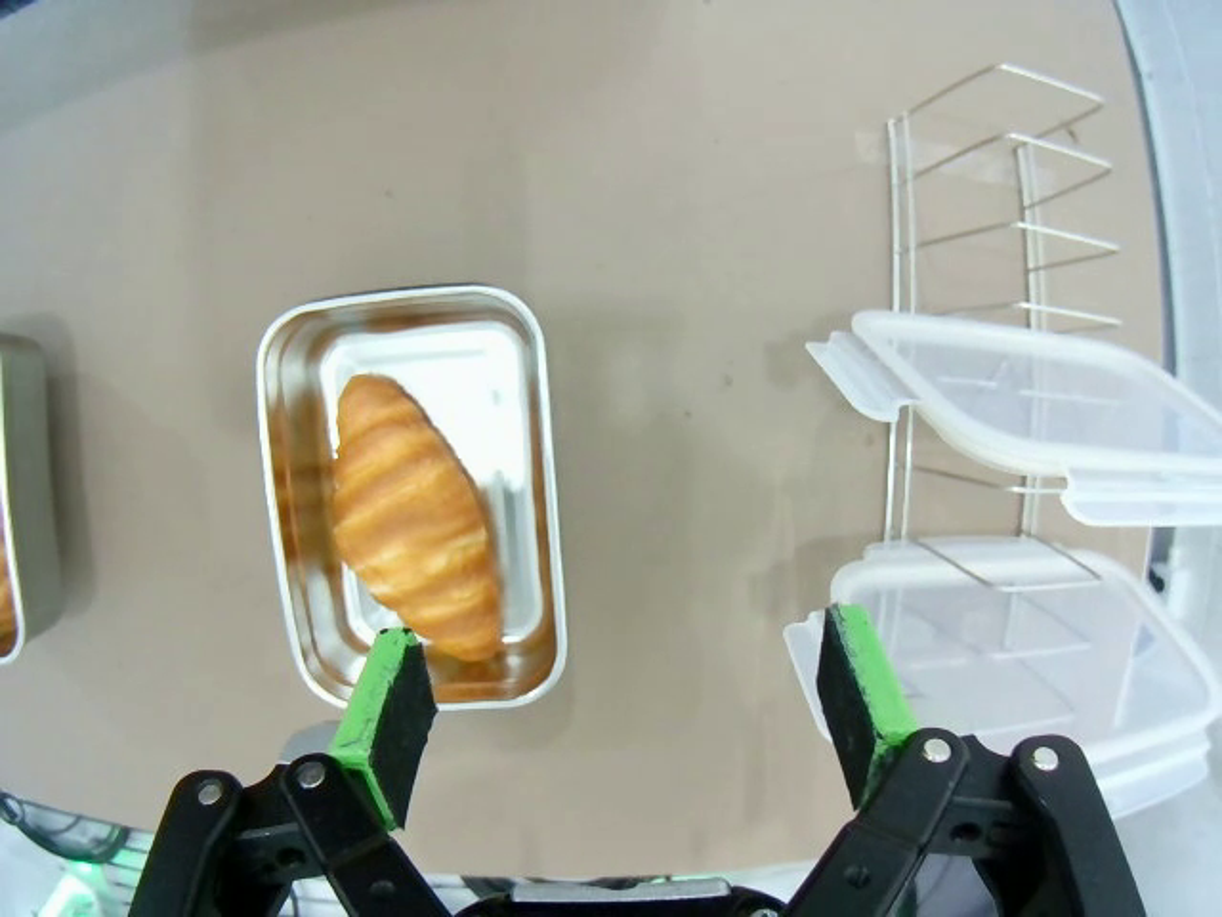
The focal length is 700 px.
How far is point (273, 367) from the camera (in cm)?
27.9
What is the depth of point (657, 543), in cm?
34.8
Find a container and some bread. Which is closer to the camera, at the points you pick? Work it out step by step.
Container: at (461, 344), depth ≈ 32.7 cm
Bread: at (413, 535), depth ≈ 29.6 cm
Depths: 29.6 < 32.7
Answer: bread
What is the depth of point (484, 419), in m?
0.33
